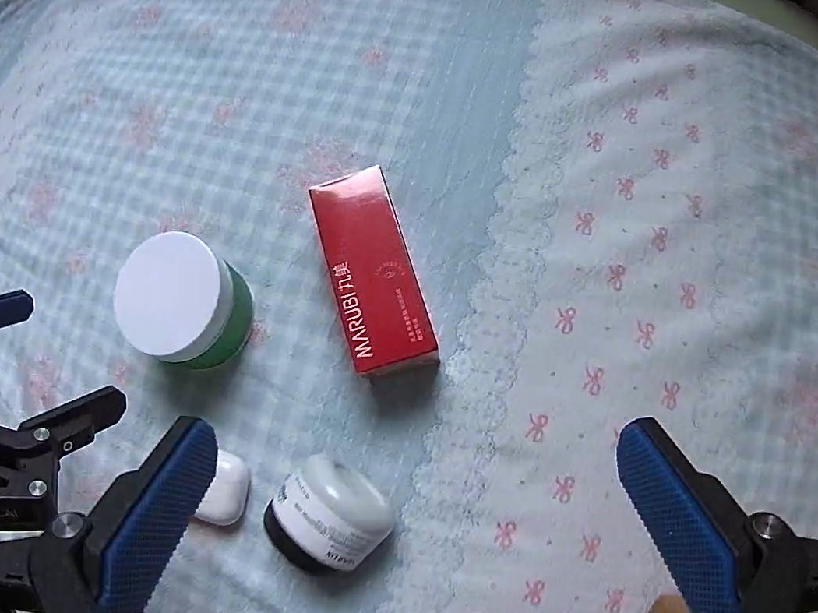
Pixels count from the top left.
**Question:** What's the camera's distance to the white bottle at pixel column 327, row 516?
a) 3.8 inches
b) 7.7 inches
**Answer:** b) 7.7 inches

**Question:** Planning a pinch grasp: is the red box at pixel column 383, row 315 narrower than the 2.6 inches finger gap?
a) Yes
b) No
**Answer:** a) Yes

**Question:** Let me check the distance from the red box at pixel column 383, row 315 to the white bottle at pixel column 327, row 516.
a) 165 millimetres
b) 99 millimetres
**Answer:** b) 99 millimetres

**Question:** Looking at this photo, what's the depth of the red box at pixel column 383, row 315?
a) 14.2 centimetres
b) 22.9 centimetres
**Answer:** b) 22.9 centimetres

